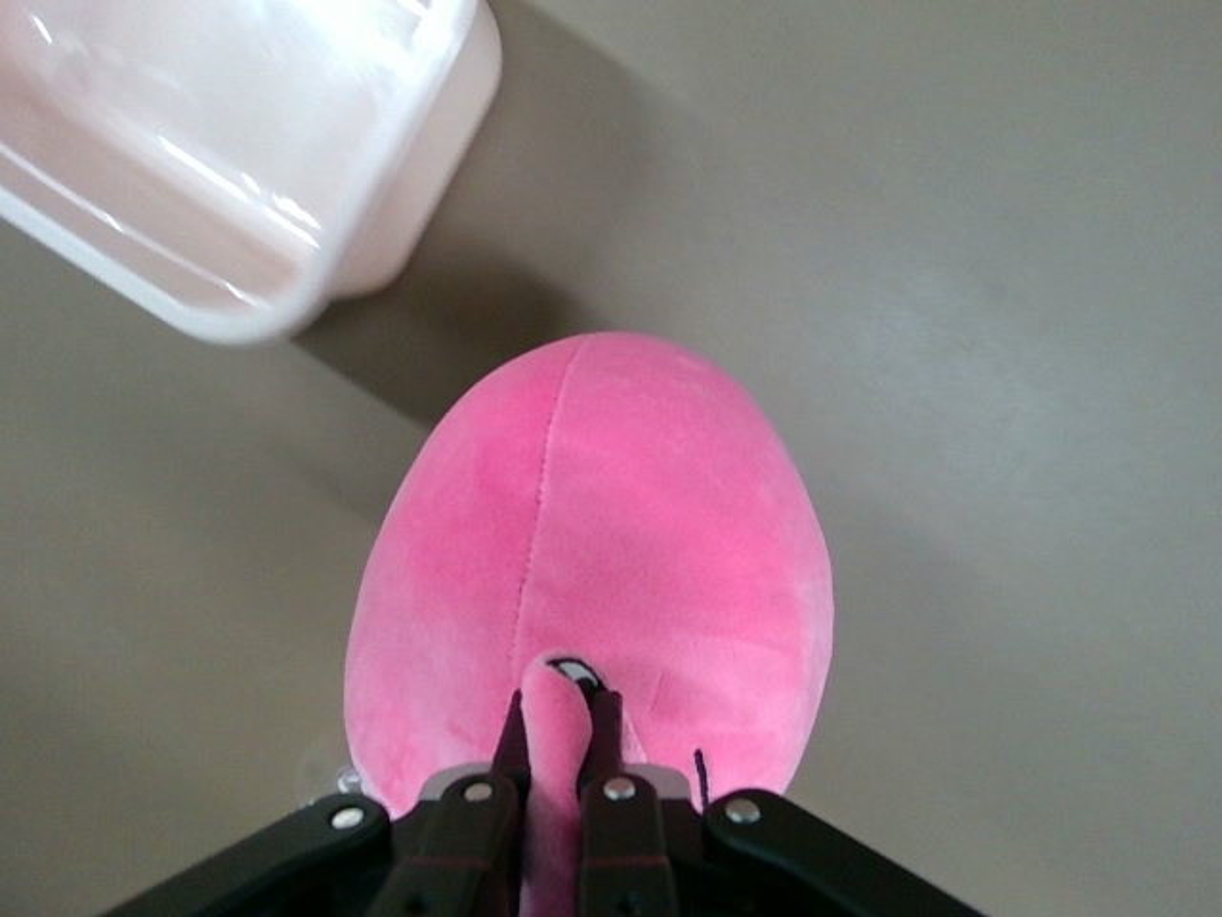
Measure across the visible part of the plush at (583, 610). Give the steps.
Physical span ≈ 14.1 cm
Endpoints: (349, 744), (803, 486)
Span in pixels = √((803 − 349)² + (744 − 486)²) = 522 px
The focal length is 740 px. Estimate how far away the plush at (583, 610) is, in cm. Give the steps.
Distance from the camera = focal length × physical span ÷ span in pixels = 740 × 14.1 ÷ 522 = 20.0 cm
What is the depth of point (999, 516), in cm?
45.1
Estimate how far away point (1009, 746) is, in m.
0.480
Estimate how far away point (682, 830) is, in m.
0.113
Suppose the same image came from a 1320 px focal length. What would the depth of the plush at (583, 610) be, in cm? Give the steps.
Distance from the camera = focal length × physical span ÷ span in pixels = 1320 × 14.1 ÷ 522 = 35.7 cm
